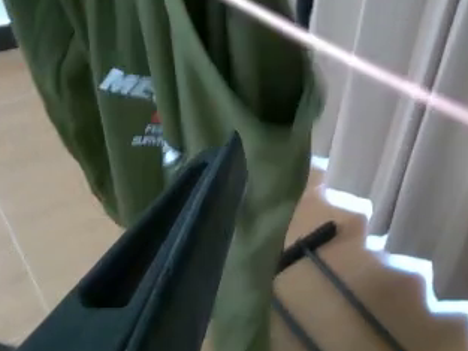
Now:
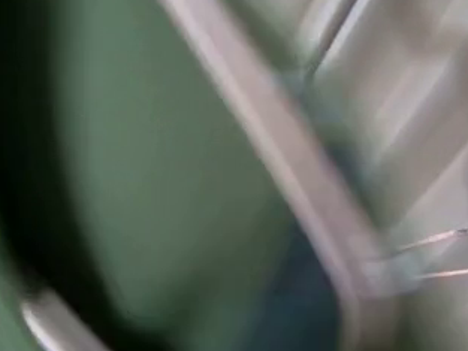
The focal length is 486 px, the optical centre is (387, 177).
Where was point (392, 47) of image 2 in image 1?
out of view
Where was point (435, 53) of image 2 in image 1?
out of view
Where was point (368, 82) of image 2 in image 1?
out of view
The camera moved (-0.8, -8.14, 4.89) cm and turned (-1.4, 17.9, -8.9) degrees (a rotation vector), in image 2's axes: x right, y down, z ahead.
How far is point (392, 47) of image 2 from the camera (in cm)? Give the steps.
Match in image 1: out of view, so can't triangulate
Depth by eye ≈ 65.9 cm
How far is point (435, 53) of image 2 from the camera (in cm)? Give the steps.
Match in image 1: out of view, so can't triangulate
Depth by eye ≈ 62.8 cm
